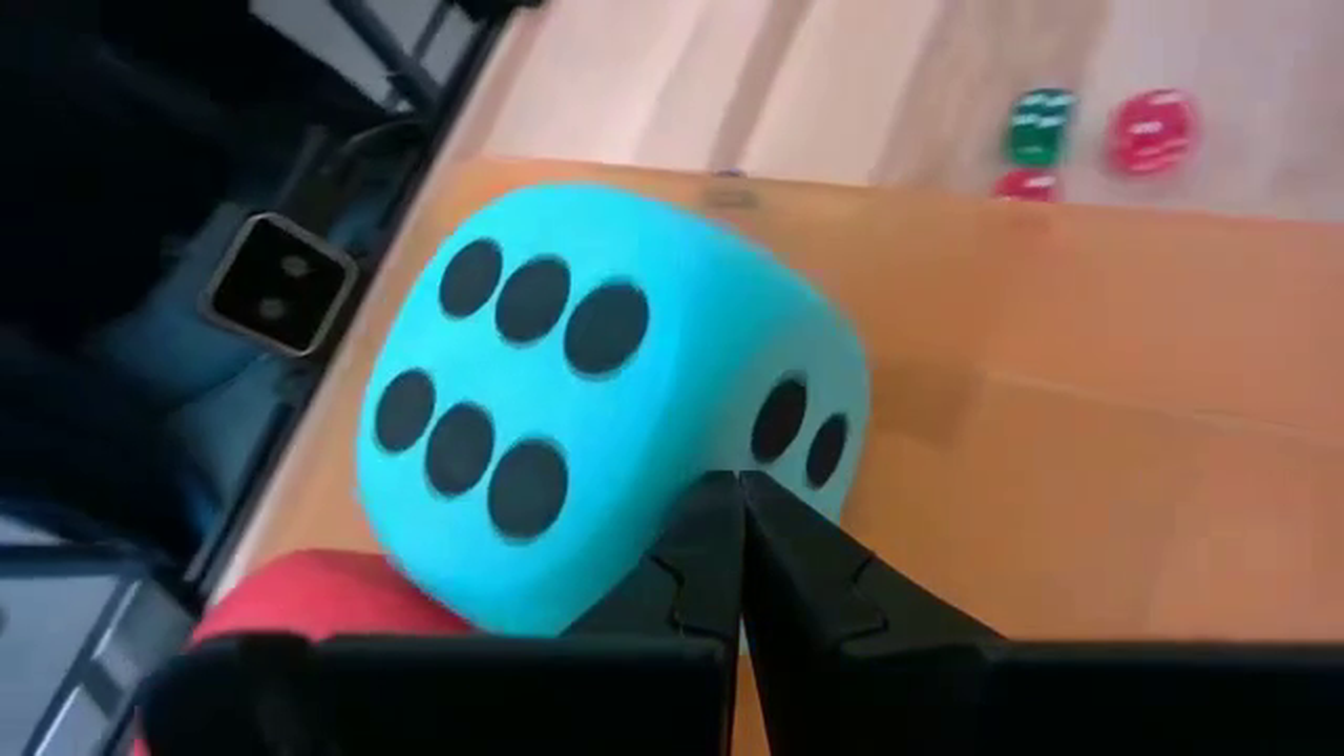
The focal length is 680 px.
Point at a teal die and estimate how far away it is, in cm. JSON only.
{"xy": [568, 400], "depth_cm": 10.8}
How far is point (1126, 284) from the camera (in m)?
0.16
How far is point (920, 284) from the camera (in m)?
0.18
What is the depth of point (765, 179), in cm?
21.4
